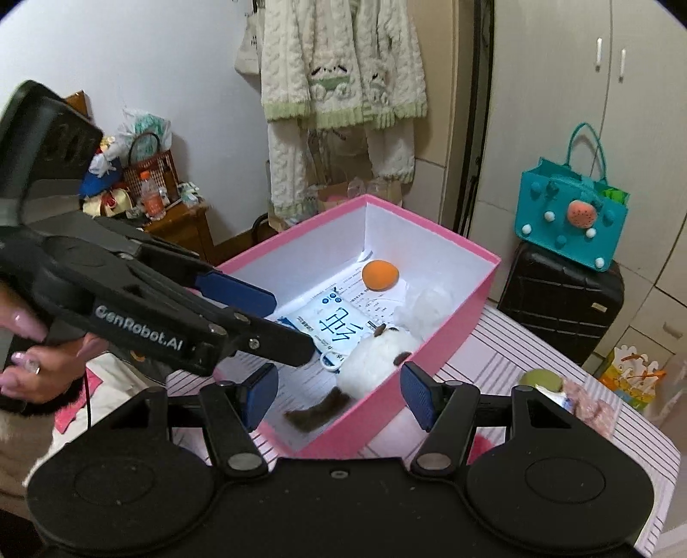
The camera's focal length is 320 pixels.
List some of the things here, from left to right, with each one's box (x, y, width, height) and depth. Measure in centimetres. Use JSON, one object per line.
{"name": "clear plastic bag", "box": [116, 108, 56, 53], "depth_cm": 84.7}
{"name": "brown wicker basket", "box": [123, 132, 56, 73], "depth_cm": 91.1}
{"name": "plastic bottle", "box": [140, 170, 26, 51], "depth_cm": 88.4}
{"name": "pink box", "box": [219, 195, 281, 264], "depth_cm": 38.5}
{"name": "white knit cardigan", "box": [261, 0, 166, 222], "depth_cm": 68.5}
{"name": "blue and white packet", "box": [277, 289, 100, 77], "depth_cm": 36.2}
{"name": "white plush toy", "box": [285, 324, 136, 108], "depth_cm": 27.3}
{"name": "clear plastic bag", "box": [347, 176, 19, 23], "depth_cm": 113.4}
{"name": "orange ball", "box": [362, 260, 37, 31], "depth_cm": 41.2}
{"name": "clear plastic bag", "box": [367, 177, 22, 22], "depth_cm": 108.5}
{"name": "clear plastic bag", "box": [393, 284, 61, 56], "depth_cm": 33.6}
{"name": "black suitcase", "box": [498, 242, 126, 123], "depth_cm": 68.6}
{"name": "teal felt bag", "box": [515, 122, 114, 149], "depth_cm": 57.2}
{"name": "green round object", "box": [520, 369, 43, 24], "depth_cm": 27.5}
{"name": "blue and white packet", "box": [536, 385, 38, 28], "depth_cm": 24.5}

